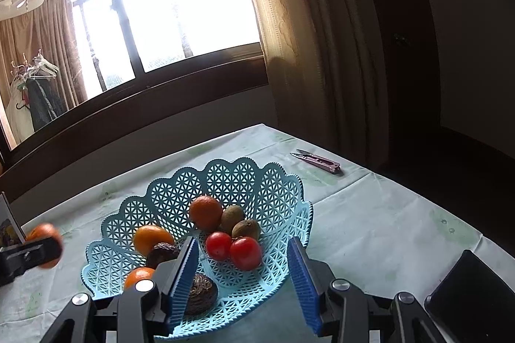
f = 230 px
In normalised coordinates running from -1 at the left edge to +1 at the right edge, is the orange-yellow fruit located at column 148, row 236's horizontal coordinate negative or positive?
negative

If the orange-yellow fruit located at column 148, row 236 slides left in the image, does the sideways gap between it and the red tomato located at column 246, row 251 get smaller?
no

